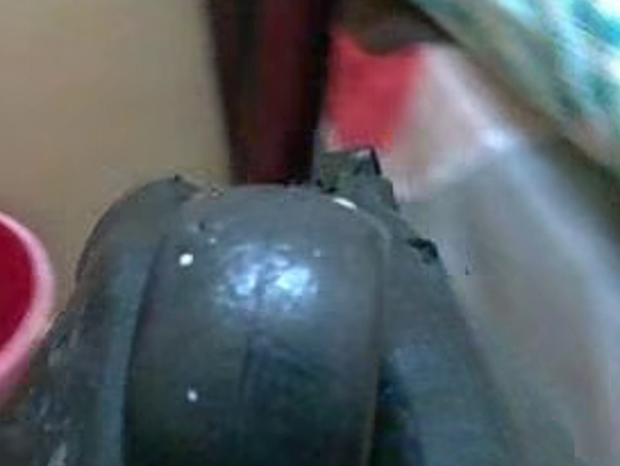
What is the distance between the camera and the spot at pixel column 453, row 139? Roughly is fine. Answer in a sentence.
The distance between the lens and the spot at pixel column 453, row 139 is 524 mm.

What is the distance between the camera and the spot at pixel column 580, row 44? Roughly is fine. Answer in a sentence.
The distance between the lens and the spot at pixel column 580, row 44 is 426 mm.

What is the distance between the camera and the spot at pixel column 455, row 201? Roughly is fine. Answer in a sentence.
The distance between the lens and the spot at pixel column 455, row 201 is 521 mm.

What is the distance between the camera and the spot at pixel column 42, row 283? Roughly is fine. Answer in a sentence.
The distance between the lens and the spot at pixel column 42, row 283 is 768 mm.

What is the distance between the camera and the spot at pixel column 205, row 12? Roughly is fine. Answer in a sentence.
The distance between the lens and the spot at pixel column 205, row 12 is 788 mm.

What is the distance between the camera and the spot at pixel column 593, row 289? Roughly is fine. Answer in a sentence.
The distance between the lens and the spot at pixel column 593, row 289 is 435 mm.

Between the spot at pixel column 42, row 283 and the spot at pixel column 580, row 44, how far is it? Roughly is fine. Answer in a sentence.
In the real scene, the spot at pixel column 580, row 44 and the spot at pixel column 42, row 283 are separated by 500 mm, point to point.

